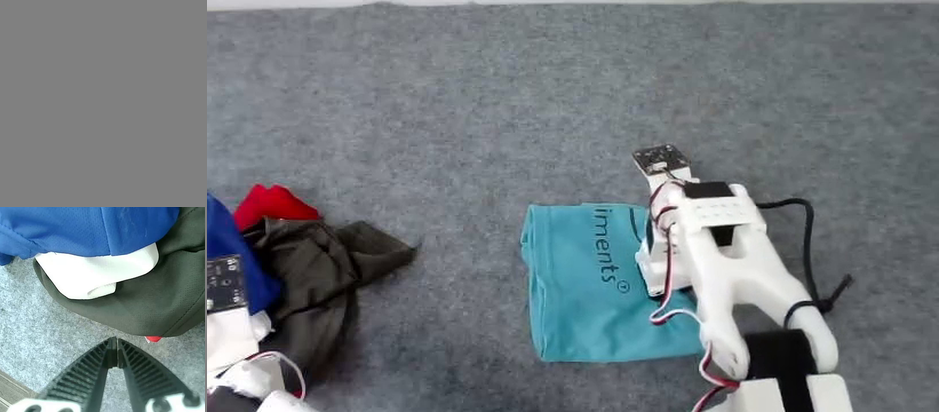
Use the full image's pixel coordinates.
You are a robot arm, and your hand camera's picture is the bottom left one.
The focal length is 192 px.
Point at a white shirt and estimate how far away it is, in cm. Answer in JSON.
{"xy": [94, 271], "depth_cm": 14.2}
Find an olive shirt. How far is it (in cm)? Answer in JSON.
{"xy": [179, 292], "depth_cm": 14.3}
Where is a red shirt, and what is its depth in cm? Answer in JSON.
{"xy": [154, 339], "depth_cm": 16.6}
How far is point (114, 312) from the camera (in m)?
0.155
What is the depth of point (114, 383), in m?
0.207
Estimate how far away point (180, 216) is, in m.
0.143
